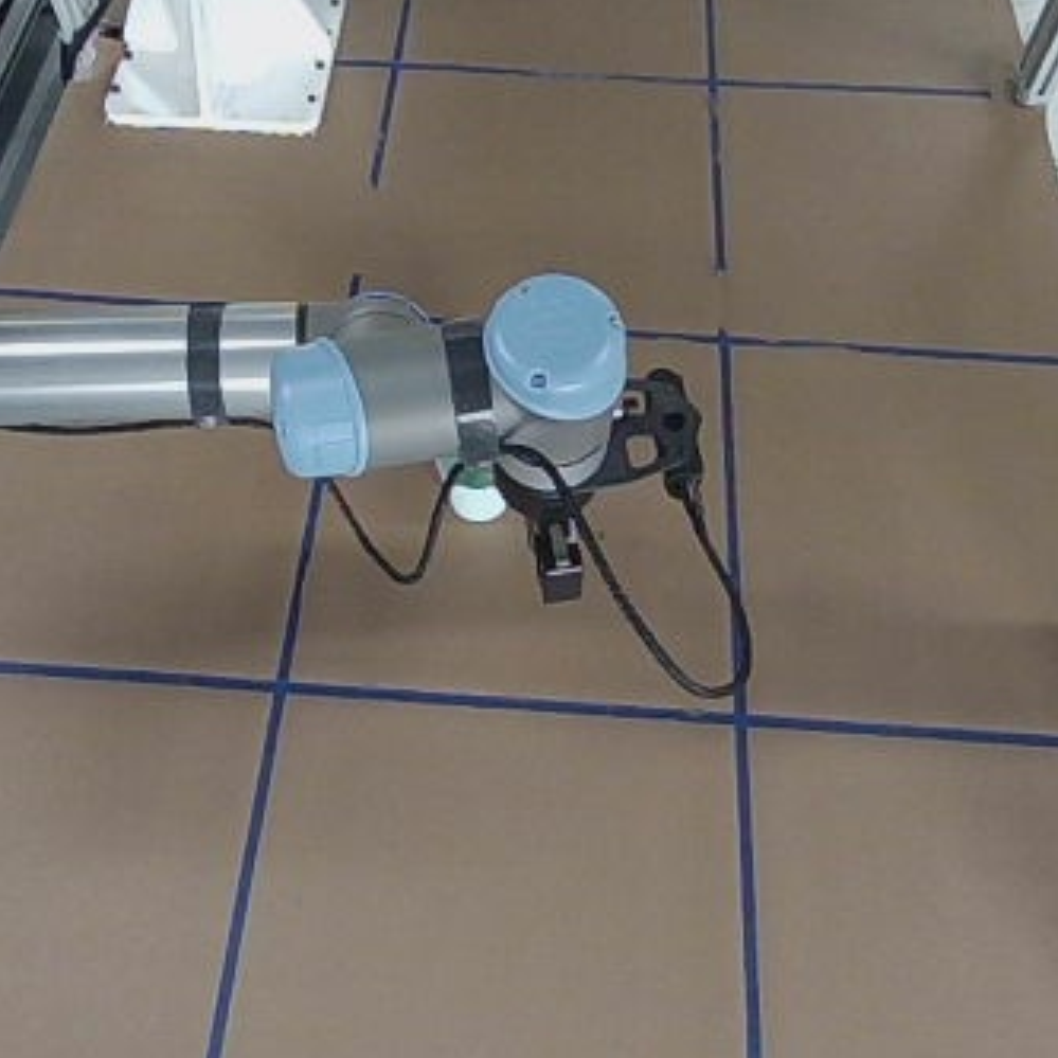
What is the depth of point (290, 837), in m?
0.95
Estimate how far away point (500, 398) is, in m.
0.63
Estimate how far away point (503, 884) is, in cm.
93.1
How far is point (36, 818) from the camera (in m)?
0.96
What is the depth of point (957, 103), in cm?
144.8
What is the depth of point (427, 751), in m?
0.99
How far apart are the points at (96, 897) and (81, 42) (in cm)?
97.7
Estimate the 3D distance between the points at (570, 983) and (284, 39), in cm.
106.4
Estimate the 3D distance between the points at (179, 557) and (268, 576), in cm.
8.7
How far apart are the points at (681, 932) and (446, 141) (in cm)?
88.5
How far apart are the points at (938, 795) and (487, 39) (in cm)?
101.9
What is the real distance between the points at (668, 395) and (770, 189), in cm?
66.3
